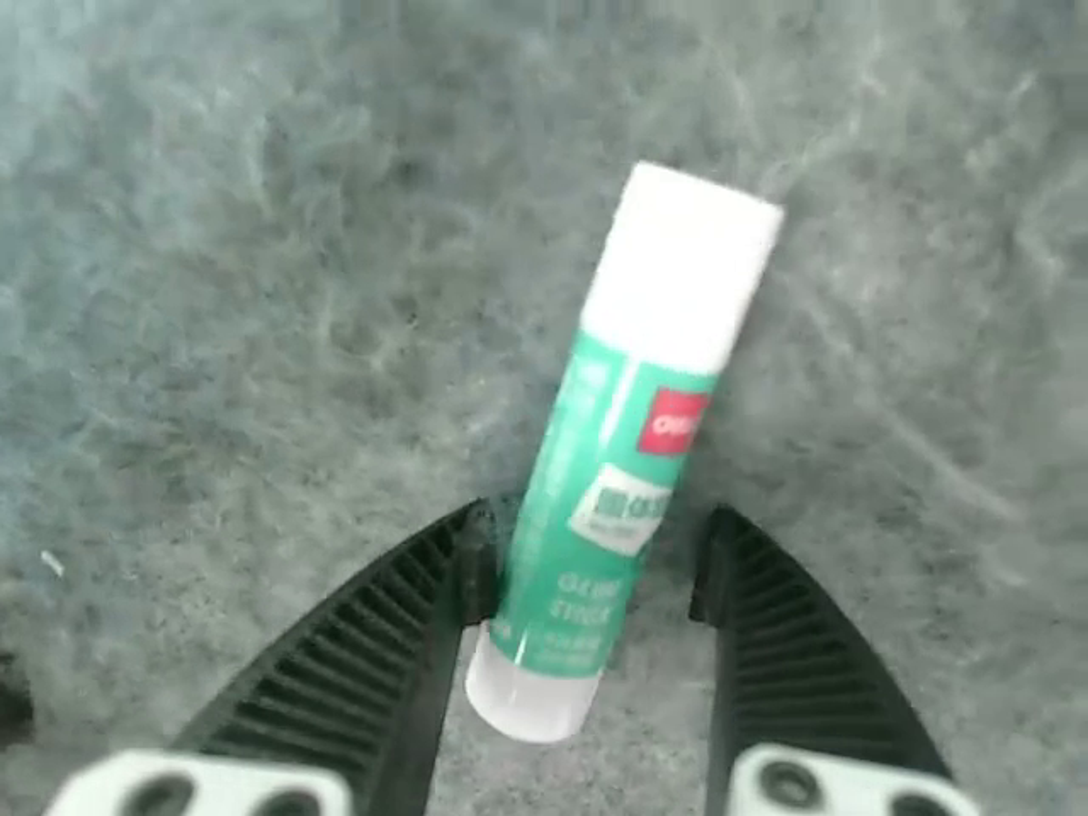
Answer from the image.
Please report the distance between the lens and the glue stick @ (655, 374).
roughly 11.4 centimeters
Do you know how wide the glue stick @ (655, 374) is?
roughly 2.3 centimeters
